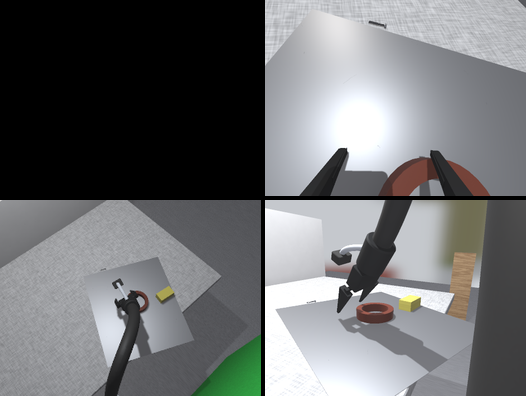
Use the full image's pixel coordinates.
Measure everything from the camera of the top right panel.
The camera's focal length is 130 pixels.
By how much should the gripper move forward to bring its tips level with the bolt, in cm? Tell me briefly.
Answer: 13.2 centimetres along the approach axis.
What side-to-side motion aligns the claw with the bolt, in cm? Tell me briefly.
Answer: Looks like 1.9 centimetres left.
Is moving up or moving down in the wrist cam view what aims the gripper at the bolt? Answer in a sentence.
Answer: Head up to aim at the bolt.
